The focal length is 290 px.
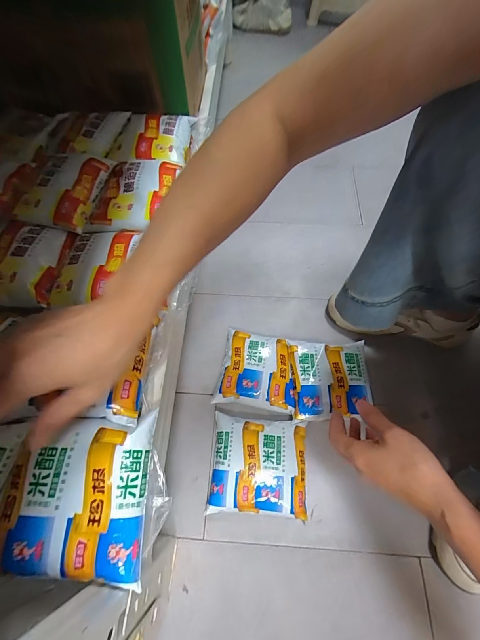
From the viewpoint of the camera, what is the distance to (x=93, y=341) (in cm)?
21.6

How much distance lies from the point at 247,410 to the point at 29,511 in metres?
0.308

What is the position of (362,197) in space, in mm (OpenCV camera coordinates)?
(279, -277, 659)

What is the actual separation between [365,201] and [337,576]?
69.2 cm

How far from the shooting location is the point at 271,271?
618mm

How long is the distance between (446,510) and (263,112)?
1.191 feet

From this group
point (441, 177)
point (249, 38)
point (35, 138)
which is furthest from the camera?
point (249, 38)

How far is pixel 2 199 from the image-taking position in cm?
37.0

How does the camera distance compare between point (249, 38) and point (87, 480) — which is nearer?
point (87, 480)

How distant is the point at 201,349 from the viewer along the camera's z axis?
533 millimetres

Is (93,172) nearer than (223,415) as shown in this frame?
Yes

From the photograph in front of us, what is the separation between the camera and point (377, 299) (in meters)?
0.356

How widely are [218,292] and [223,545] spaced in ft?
1.351

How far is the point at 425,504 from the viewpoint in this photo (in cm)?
26.1

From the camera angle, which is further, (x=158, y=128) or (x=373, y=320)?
(x=158, y=128)

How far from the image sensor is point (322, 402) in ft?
1.516

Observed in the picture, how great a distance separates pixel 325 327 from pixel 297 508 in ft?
0.982

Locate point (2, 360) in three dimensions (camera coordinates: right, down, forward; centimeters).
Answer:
(-16.3, 2.8, 19.9)

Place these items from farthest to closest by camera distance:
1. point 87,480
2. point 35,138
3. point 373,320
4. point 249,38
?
point 249,38 > point 35,138 > point 373,320 > point 87,480

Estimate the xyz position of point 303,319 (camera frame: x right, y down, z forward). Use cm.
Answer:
(12.4, -0.2, 56.5)

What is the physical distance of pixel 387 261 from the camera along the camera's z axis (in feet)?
1.007

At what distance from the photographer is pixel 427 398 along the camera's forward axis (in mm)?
479

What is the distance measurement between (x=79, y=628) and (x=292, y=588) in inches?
12.41
